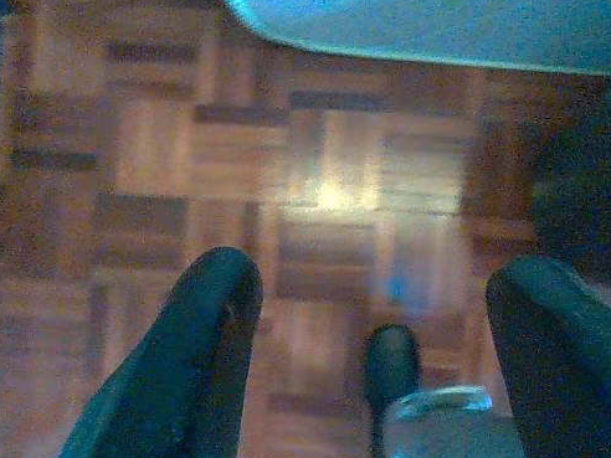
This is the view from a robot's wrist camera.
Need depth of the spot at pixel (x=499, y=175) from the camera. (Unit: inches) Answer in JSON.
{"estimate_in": 24.5}
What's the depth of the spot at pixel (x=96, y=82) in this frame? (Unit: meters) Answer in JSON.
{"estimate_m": 0.661}
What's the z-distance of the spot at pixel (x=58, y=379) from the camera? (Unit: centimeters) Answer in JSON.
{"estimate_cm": 64.1}
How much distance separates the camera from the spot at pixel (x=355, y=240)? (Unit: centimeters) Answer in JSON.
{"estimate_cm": 63.3}
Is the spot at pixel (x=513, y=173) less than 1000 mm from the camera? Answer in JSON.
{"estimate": true}
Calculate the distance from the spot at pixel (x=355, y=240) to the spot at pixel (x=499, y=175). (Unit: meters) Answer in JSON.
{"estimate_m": 0.198}
